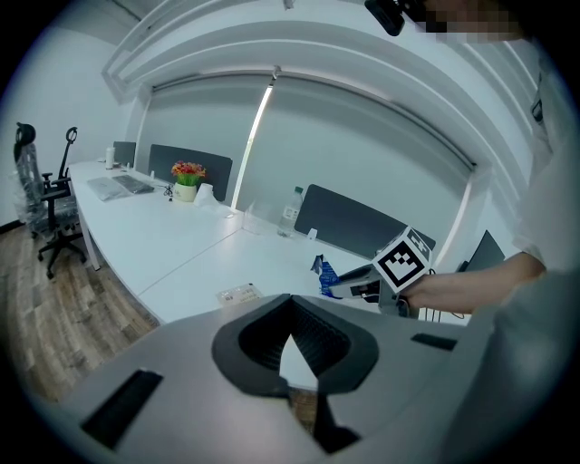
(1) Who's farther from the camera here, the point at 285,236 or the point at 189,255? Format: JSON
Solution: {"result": "point at 285,236"}
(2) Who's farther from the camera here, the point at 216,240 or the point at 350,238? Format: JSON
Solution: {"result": "point at 350,238"}
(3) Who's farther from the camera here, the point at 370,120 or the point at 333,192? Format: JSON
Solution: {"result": "point at 370,120"}
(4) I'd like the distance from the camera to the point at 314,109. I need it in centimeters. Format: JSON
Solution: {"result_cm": 73.1}
